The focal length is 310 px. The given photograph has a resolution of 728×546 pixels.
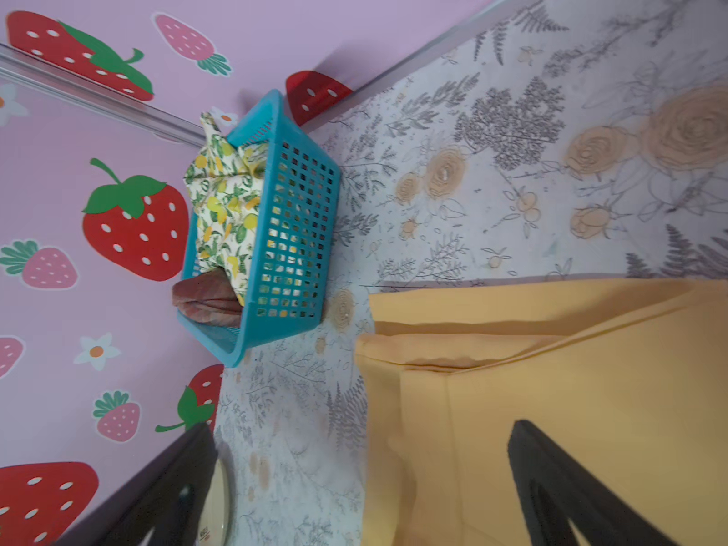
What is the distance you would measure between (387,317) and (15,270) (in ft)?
1.987

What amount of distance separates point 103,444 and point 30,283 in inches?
11.52

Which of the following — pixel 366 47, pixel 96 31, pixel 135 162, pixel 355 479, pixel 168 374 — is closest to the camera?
pixel 355 479

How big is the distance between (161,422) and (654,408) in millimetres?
754

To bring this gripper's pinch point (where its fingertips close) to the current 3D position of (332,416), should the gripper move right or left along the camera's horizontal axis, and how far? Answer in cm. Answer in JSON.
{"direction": "left", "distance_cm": 3.2}

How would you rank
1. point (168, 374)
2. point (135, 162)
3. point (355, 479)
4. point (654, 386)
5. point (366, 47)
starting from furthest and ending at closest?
1. point (168, 374)
2. point (135, 162)
3. point (366, 47)
4. point (355, 479)
5. point (654, 386)

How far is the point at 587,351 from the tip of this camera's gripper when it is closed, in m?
0.132

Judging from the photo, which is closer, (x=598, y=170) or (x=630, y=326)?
(x=630, y=326)

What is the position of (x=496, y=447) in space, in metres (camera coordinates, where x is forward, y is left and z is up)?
(0.188, -0.080, -0.098)

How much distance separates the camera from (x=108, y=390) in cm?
56.3

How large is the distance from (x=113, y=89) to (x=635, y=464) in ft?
2.507

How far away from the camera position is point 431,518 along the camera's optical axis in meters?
0.215

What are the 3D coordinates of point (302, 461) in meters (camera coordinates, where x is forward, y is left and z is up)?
(0.364, 0.072, -0.207)

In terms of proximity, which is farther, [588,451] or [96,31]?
[96,31]

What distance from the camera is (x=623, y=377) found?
5.81 inches

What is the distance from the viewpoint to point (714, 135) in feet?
0.466

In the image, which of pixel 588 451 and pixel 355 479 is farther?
pixel 355 479

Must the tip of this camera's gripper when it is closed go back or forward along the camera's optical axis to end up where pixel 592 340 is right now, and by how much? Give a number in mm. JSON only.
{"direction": "forward", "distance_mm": 61}

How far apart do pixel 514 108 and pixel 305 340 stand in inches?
12.58

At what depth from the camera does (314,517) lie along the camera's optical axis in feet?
1.092

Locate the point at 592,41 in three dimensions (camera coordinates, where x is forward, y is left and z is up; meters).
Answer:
(0.186, -0.140, 0.133)

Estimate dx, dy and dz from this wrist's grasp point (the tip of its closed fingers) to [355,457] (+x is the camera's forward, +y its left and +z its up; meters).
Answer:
(0.202, 0.007, -0.117)

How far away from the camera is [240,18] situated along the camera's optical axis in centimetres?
33.2

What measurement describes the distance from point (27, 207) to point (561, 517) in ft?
2.388

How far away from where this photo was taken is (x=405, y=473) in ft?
0.767

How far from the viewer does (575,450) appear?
16.2 centimetres

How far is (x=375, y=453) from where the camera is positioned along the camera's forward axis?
260 millimetres
